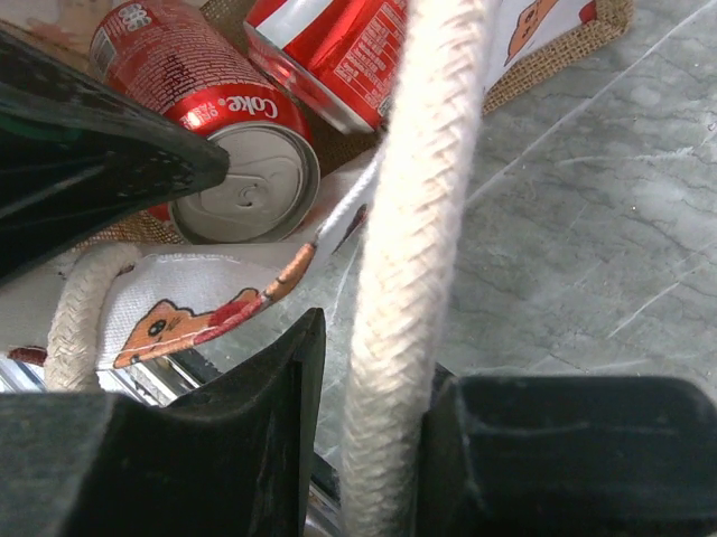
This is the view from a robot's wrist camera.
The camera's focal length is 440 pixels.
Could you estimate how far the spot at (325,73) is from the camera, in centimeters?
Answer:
Somewhere near 15.4 centimeters.
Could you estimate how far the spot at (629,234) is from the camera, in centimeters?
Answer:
Somewhere near 16.7 centimeters.
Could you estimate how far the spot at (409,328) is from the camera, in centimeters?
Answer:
Somewhere near 6.8 centimeters.
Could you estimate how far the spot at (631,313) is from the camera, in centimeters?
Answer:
Somewhere near 16.6 centimeters.
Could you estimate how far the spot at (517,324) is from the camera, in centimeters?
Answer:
Somewhere near 18.1 centimeters.
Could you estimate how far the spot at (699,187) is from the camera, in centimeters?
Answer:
Somewhere near 16.0 centimeters.
